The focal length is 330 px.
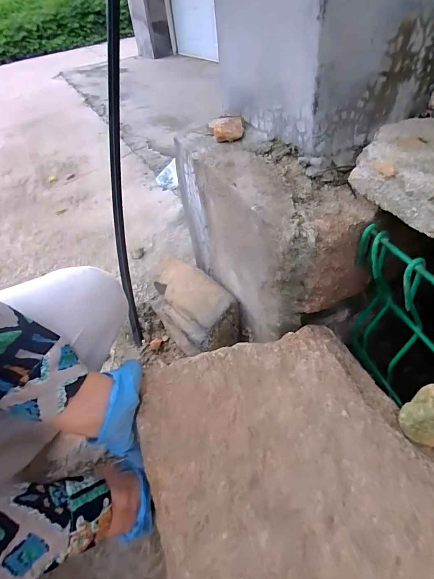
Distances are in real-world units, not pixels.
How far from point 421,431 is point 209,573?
22.9cm

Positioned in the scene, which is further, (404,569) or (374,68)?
(374,68)

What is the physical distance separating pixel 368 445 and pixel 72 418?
291 mm

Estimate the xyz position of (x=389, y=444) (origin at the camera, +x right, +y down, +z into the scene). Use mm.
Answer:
(173, 151, 363)

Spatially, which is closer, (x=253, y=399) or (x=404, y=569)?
(x=404, y=569)

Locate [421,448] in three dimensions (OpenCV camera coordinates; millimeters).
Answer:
(207, 157, 368)

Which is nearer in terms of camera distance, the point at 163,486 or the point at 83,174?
the point at 163,486

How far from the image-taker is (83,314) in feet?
1.14

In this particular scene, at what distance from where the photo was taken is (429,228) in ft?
1.05

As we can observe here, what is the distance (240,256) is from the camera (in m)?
0.50

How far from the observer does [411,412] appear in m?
0.36

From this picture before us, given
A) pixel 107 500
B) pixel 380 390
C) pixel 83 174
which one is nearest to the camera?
pixel 107 500

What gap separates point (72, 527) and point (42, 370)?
5.90 inches

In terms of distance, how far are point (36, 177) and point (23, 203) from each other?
30.7 centimetres

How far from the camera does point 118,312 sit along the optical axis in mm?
371

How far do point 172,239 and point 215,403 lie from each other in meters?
0.65

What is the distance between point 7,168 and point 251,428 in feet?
6.42

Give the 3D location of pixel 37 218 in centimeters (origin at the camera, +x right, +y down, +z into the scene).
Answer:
(-66.5, -26.8, 117.6)

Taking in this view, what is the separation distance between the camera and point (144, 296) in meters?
0.81

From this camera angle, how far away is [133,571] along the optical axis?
0.47 meters

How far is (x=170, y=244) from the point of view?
37.31 inches

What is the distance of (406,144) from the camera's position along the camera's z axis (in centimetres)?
37.5

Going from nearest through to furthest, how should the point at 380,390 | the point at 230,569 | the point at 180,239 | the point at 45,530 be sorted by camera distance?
the point at 230,569
the point at 45,530
the point at 380,390
the point at 180,239
